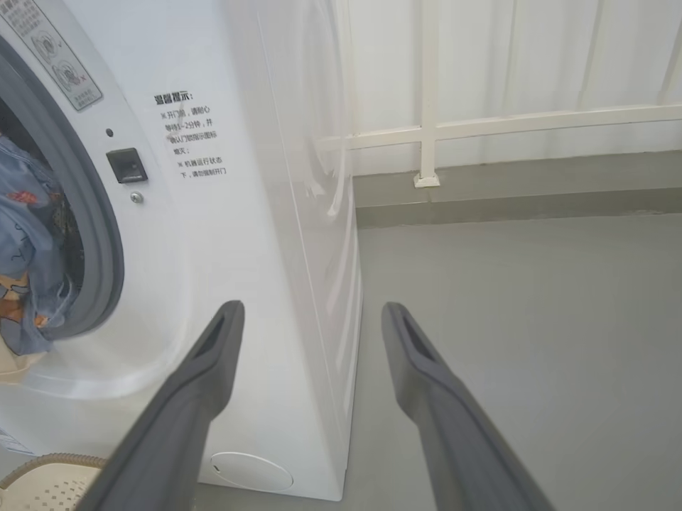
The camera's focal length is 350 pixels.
Query: What is the distance between point <168, 118> and point <388, 57>, measured point to point, in cm?
Result: ~97.3 cm
Query: How far away from the viewer does point <258, 19> sit, in cm?
Result: ~19.1 cm
Query: Between point <258, 19> and point <239, 155>, what's the distance, in cm?
Result: ~7.3 cm
